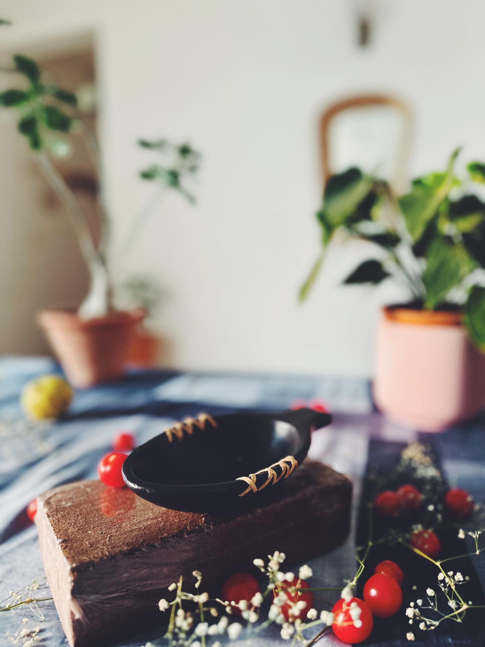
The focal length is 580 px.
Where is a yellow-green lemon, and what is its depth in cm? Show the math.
Pixel: (46, 397)
Edge pixels: (22, 406), (71, 389)
Apparent span = √((71 - 22)² + (406 - 389)²) = 52 px
True span ≈ 6.3 cm
Distance from the camera = focal length · true span / apparent span = 580 · 6.3 / 52 = 70.3 cm
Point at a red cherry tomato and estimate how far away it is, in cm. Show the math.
Pixel: (348, 624)
Edge pixels: (341, 598), (361, 641)
Apparent span = √((361 - 341)² + (641 - 598)²) = 47 px
True span ≈ 3.1 cm
Distance from the camera = focal length · true span / apparent span = 580 · 3.1 / 47 = 38.3 cm
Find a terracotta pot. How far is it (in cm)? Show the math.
Pixel: (91, 343)
Edge pixels: (47, 338), (130, 346)
Apparent span = √((130 - 47)² + (346 - 338)²) = 83 px
True span ≈ 11.7 cm
Distance from the camera = focal length · true span / apparent span = 580 · 11.7 / 83 = 81.8 cm
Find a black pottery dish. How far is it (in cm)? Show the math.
Pixel: (222, 459)
Edge pixels: (127, 484), (330, 420)
Apparent span = √((330 - 127)² + (484 - 420)²) = 213 px
True span ≈ 16.4 cm
Distance from the camera = focal length · true span / apparent span = 580 · 16.4 / 213 = 44.7 cm
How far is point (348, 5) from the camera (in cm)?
105.7
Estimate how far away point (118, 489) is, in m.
0.43
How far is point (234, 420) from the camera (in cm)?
48.1
